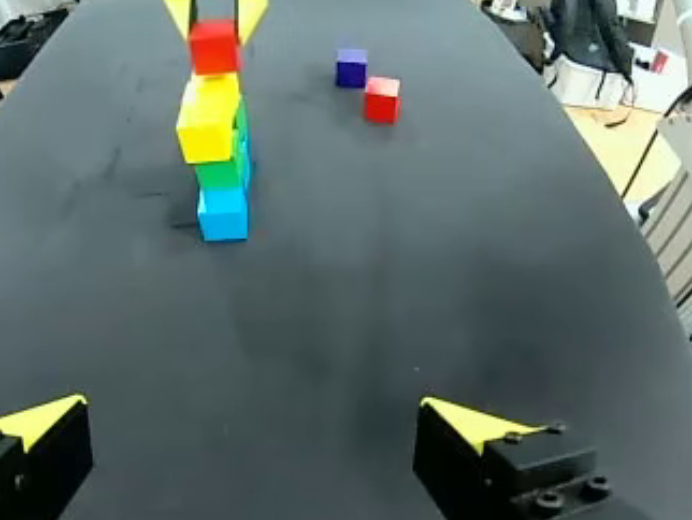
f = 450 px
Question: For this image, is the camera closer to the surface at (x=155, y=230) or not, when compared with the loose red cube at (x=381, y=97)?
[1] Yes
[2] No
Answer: [1]

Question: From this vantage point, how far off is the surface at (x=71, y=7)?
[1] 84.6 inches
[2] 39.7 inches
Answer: [1]

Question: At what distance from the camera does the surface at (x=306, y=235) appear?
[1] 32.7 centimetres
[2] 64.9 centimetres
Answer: [1]

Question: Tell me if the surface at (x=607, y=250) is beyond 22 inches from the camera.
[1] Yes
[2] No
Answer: [2]

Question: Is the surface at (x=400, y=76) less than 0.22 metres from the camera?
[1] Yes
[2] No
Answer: [2]

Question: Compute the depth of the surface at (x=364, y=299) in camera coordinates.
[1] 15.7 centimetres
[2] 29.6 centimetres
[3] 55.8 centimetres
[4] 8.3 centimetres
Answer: [2]

